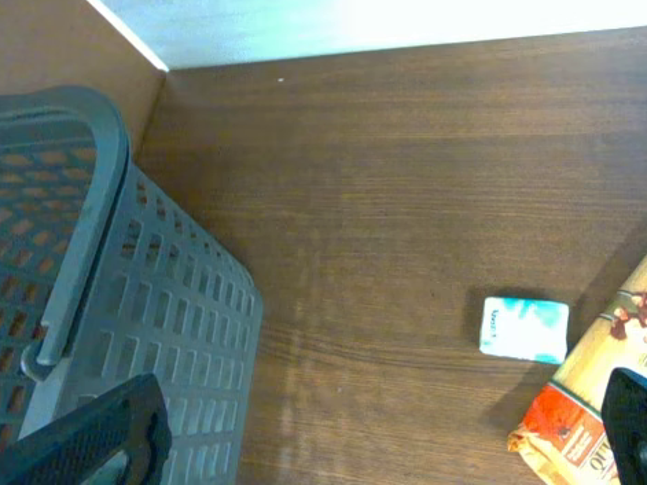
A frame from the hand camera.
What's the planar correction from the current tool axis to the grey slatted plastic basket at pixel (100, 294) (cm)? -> To center the grey slatted plastic basket at pixel (100, 294) on the tool axis, the gripper moves 16.1cm to the left and 6.5cm down.
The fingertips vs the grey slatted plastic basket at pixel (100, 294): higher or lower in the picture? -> In the picture, the fingertips appear lower than the grey slatted plastic basket at pixel (100, 294).
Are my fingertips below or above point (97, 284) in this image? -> The fingertips appear below point (97, 284) in the image.
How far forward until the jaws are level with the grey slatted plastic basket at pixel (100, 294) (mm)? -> The grey slatted plastic basket at pixel (100, 294) is 138mm ahead.
